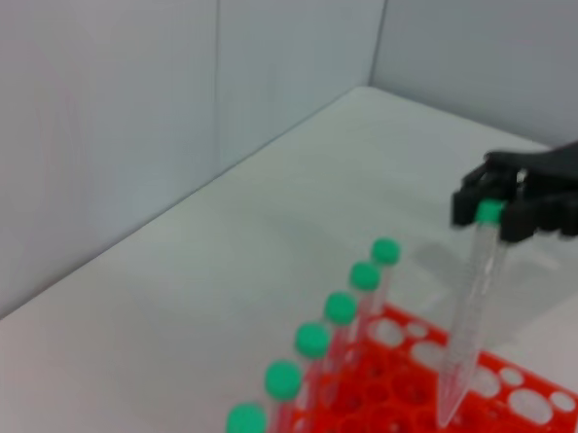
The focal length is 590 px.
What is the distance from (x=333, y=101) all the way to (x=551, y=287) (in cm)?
41.6

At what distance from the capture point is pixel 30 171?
459 mm

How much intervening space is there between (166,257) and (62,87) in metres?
0.19

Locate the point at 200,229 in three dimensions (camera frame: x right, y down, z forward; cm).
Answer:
(-9.2, 1.3, 61.5)

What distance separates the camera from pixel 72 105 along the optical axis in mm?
465

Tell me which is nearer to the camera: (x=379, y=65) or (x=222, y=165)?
(x=222, y=165)

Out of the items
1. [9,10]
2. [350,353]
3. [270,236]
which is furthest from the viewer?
[270,236]

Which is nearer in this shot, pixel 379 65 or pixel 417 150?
pixel 417 150

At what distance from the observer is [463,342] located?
416mm

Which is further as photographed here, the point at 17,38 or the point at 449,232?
the point at 449,232

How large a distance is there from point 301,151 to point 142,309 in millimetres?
328

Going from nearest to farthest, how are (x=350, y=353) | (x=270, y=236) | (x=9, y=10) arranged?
1. (x=9, y=10)
2. (x=350, y=353)
3. (x=270, y=236)

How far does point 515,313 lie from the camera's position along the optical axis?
1.867 feet

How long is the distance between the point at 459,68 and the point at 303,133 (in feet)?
0.86

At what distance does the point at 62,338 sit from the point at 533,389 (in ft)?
1.19

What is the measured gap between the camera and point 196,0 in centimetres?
53.1

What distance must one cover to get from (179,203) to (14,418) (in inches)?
11.07

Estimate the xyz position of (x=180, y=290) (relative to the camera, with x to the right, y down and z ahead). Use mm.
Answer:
(-99, 68, 542)

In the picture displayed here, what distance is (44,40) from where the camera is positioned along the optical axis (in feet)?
1.37

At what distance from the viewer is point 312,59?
764 millimetres

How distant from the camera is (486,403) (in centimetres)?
41.5

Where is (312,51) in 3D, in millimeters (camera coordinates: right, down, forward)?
(30, -210, 754)

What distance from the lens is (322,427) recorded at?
1.334 ft
